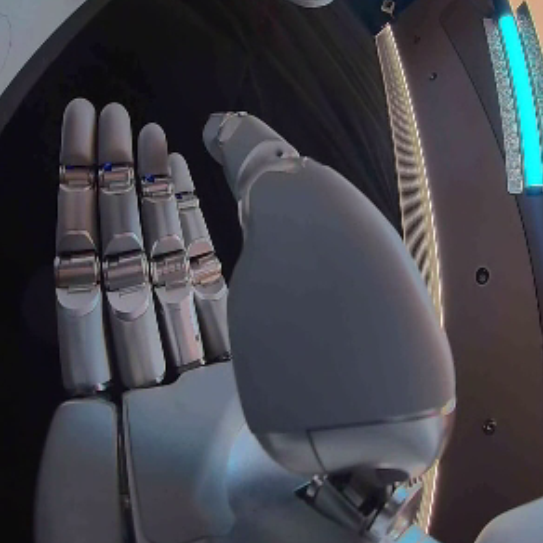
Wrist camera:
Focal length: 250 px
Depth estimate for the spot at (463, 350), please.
111 cm

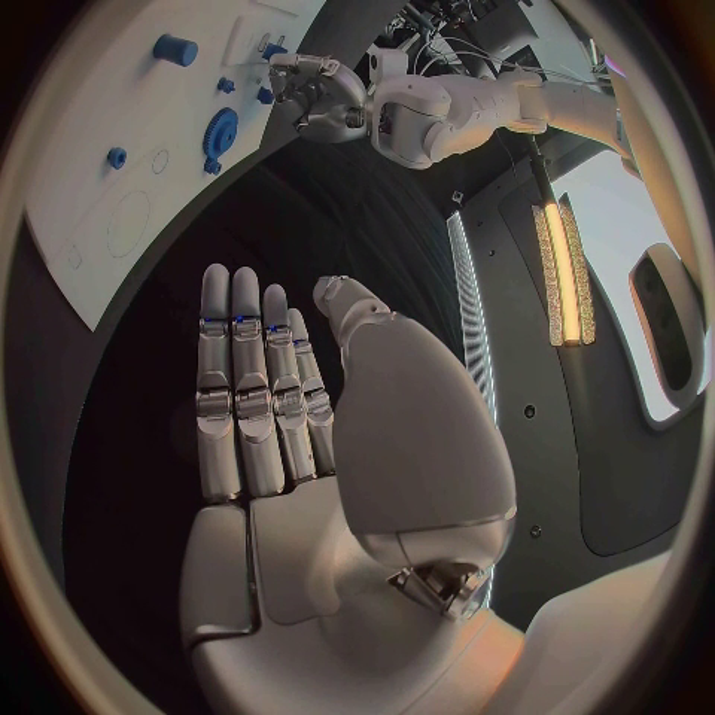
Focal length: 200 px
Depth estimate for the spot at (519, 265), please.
140 cm

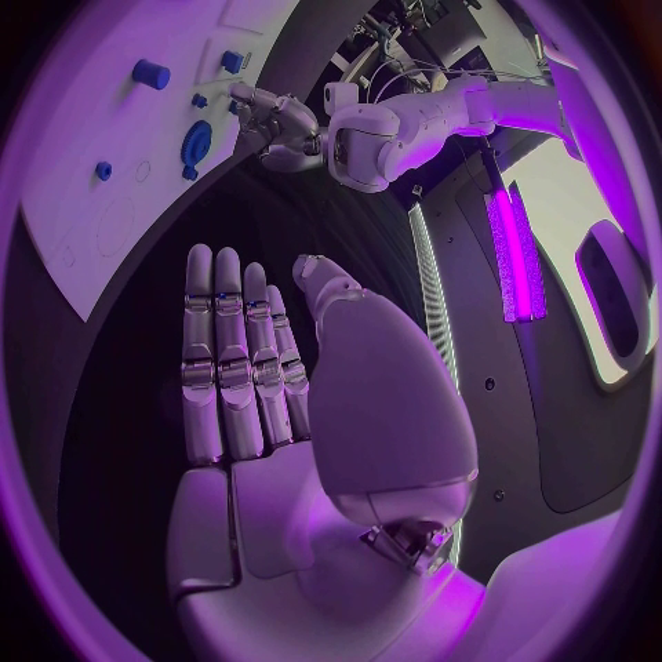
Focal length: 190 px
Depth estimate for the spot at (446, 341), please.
143 cm

